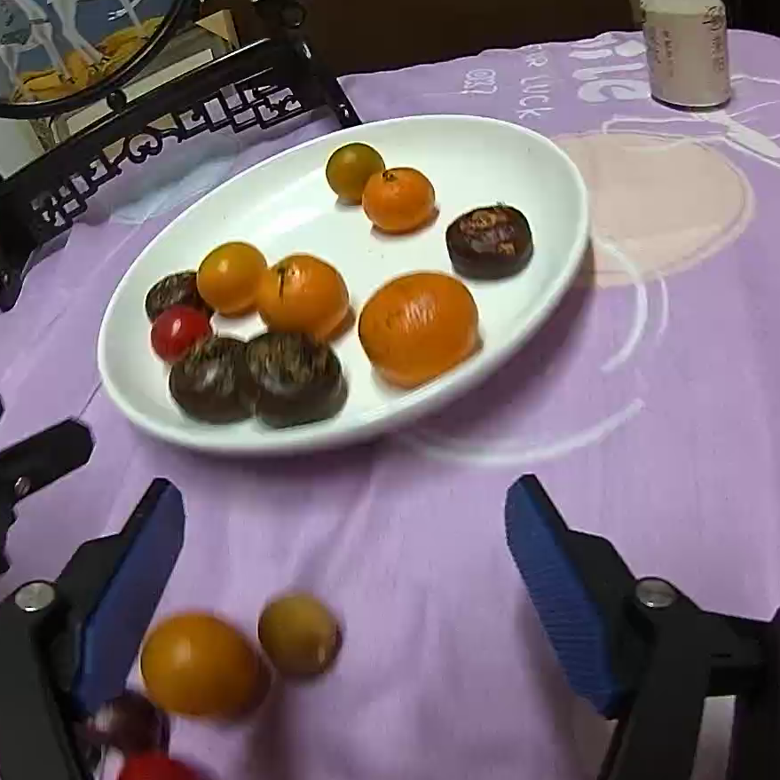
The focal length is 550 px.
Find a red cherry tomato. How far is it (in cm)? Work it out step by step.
Position in the image: (180, 327)
Edges: (153, 349), (201, 311)
Apparent size = sqrt((201 - 153)^2 + (349 - 311)^2) = 61 px
Actual size: about 2.9 cm
Depth = focal length * actual size / apparent size = 550 * 2.9 / 61 = 26.1 cm
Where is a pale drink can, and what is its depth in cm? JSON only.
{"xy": [683, 11], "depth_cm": 25.8}
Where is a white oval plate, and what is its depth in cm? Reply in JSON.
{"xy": [279, 207], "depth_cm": 35.3}
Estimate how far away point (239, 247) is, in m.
0.276
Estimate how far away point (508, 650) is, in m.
0.135
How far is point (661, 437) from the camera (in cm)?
16.2
